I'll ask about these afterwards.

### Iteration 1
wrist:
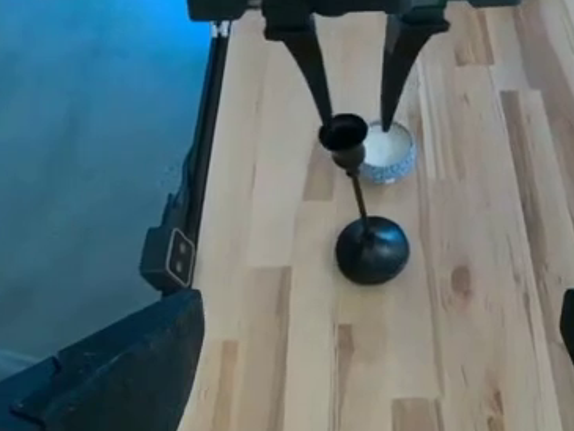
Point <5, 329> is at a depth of 150 cm.
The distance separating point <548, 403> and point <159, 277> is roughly 34 cm.

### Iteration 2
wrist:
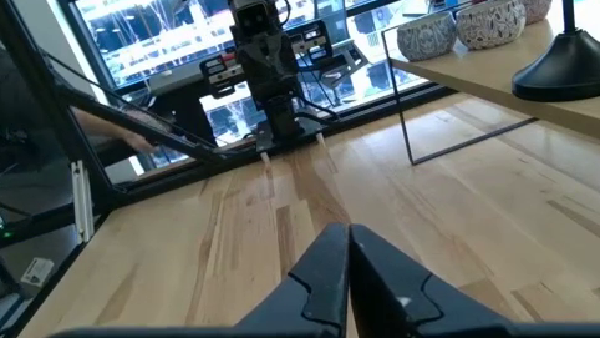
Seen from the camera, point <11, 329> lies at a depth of 49 cm.
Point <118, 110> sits 75 cm from the camera.
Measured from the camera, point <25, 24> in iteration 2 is 69 cm away.
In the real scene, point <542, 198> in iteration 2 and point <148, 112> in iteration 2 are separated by 107 cm, point to point.
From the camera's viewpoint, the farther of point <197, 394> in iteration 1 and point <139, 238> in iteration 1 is point <139, 238> in iteration 1.
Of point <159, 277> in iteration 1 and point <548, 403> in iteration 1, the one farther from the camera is point <159, 277> in iteration 1.
